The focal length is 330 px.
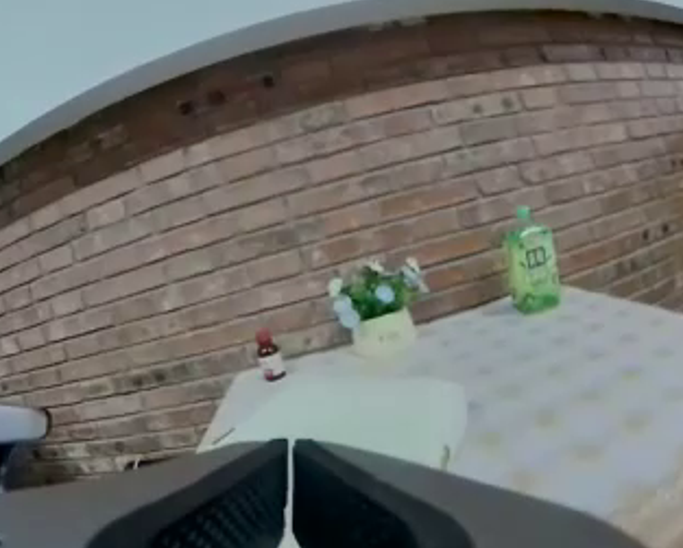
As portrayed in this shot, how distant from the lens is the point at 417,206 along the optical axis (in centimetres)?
72.0

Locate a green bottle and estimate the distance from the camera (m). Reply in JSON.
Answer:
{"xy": [531, 260], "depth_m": 0.606}

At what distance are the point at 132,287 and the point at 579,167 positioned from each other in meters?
1.15

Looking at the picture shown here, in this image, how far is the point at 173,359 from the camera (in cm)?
69.9

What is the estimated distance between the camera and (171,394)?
707mm

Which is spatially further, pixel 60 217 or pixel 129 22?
pixel 60 217

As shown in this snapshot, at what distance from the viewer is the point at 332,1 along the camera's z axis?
0.52m

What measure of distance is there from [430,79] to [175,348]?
2.827 feet

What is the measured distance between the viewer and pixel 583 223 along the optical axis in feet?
2.52

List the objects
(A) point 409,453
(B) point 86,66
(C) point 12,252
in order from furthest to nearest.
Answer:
(C) point 12,252 → (B) point 86,66 → (A) point 409,453

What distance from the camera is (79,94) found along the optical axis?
485mm

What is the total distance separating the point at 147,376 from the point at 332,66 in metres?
0.85

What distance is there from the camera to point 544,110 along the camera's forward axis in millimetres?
729

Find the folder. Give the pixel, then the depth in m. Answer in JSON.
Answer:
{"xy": [356, 422], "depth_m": 0.338}

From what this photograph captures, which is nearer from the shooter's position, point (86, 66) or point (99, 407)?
point (86, 66)

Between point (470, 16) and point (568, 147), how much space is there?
0.41m

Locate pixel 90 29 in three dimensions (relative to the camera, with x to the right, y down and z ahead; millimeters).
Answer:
(-502, -518, 469)

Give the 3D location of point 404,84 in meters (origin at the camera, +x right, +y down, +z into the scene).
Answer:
(0.151, -0.427, 0.689)

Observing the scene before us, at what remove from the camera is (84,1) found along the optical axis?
0.46m
